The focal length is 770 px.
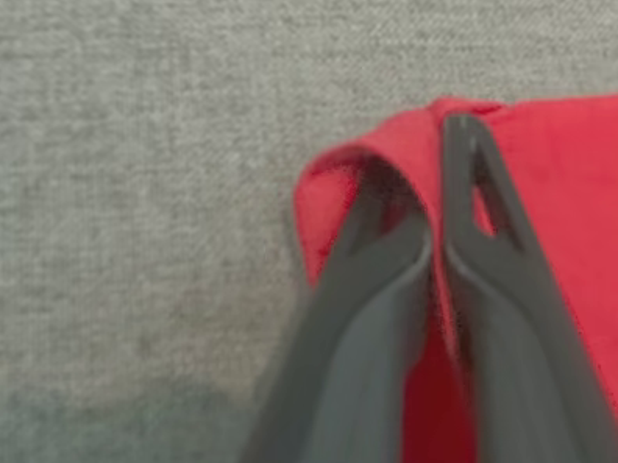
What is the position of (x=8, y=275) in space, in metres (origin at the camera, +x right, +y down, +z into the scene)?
(-0.035, 0.005, 0.098)

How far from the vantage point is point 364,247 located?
82 millimetres

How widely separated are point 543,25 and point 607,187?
0.091 ft

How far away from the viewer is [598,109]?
0.12 metres

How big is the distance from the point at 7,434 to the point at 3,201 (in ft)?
0.09

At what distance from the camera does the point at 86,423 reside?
9.6 centimetres

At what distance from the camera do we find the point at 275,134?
0.348 ft

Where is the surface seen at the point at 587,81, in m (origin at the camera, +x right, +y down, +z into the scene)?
(0.044, -0.023, 0.115)

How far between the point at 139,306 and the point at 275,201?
0.83 inches

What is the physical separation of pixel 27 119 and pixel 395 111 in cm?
4.9

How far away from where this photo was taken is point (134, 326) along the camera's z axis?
0.323 feet

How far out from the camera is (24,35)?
10.5 centimetres

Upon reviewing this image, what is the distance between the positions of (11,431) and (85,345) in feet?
0.04

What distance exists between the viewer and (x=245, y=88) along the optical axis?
4.21 inches

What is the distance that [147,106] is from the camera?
4.12 inches

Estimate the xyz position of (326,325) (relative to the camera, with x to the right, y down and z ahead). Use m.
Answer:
(0.002, 0.008, 0.073)

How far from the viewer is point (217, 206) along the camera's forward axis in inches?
4.05
